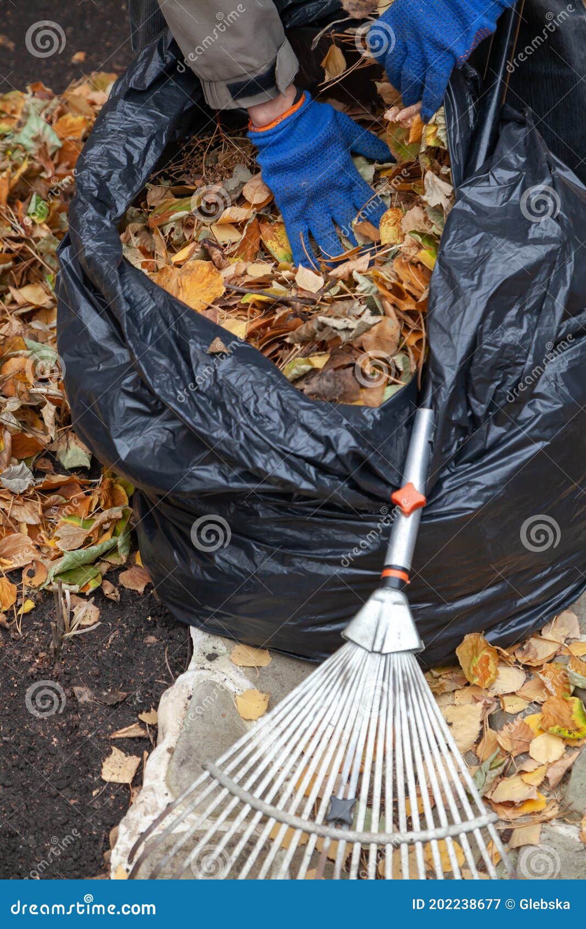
| distance camera to the metal fan rake near x=342, y=760 | 1.31 metres |
| the blue knit glove near x=318, y=175 depth from viewpoint | 1.54 metres |
| distance from the metal fan rake near x=342, y=760 to the jacket cuff near x=254, y=83 | 0.85 metres |
| pixel x=12, y=421 or pixel x=347, y=339 farther away | pixel x=12, y=421 |
| depth to the jacket cuff near x=254, y=83 | 1.50 metres |
| depth at pixel x=36, y=473 | 1.74 metres |
| 3D distance between pixel x=36, y=473 and the blue knit glove near x=318, y=175 | 0.61 metres |
